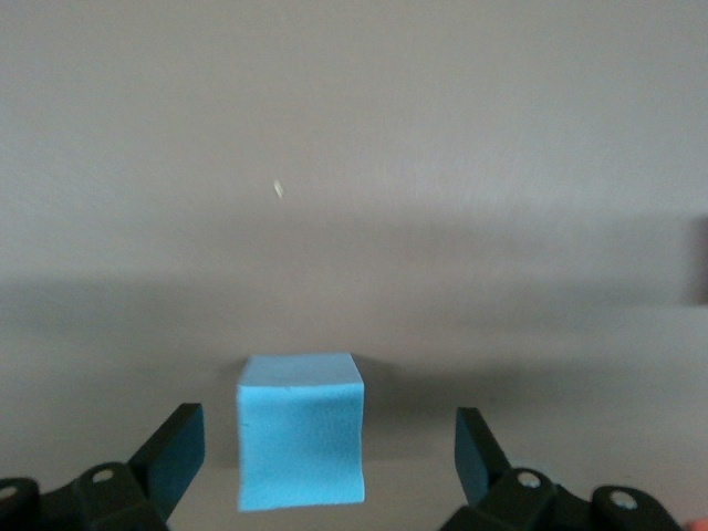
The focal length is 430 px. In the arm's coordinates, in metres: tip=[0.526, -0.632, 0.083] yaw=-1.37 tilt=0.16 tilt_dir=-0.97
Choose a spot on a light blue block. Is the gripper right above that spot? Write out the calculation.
Light blue block: at (299, 403)
Where the gripper would land: (325, 407)
Gap right in the picture ~ -0.012 m
Gap up in the picture ~ 0.002 m
Picture right, in the arm's axes = (cos(yaw), sin(yaw)) = (cos(-1.37), sin(-1.37)) = (0.199, -0.980)
Picture up, in the arm's axes = (-sin(yaw), cos(yaw)) = (0.980, 0.199)
Move = gap right * picture right + gap up * picture up = -0.012 * (0.199, -0.980) + 0.002 * (0.980, 0.199) = (0.000, 0.012) m
Goal = tip + move = (0.526, -0.632) + (0.000, 0.012) = (0.526, -0.620) m
Distance to move = sqrt(0.000**2 + 0.012**2) = 0.012 m
Lined up (within 0.02 m)? 0.012 < 0.02, so yes
